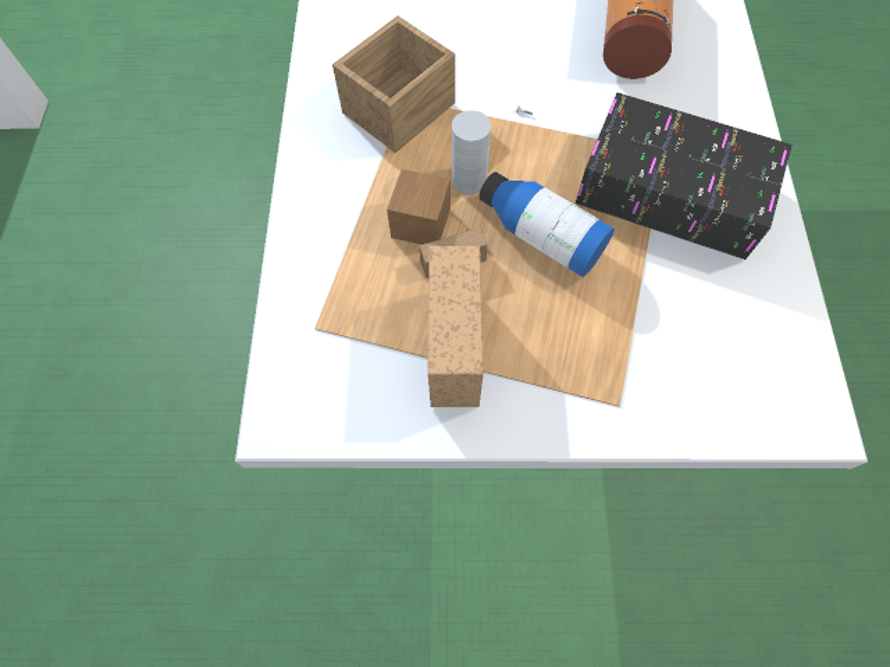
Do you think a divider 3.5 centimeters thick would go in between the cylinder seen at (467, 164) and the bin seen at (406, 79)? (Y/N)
Y.

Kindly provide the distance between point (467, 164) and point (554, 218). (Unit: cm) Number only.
9.8

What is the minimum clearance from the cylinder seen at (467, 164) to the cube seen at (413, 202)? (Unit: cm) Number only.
2.2

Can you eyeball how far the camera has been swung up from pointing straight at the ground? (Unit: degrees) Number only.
24

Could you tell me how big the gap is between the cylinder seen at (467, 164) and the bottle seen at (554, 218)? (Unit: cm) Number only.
1.2

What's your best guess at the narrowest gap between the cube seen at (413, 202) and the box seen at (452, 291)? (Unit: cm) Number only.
4.7

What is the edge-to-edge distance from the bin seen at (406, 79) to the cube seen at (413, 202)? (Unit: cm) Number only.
5.8

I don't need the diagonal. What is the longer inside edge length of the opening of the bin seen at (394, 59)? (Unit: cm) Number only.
7.7

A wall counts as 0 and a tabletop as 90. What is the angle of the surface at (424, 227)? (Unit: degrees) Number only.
0

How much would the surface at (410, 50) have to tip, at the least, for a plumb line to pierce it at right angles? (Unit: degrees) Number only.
90

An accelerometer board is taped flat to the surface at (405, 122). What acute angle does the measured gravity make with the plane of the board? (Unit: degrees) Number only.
0

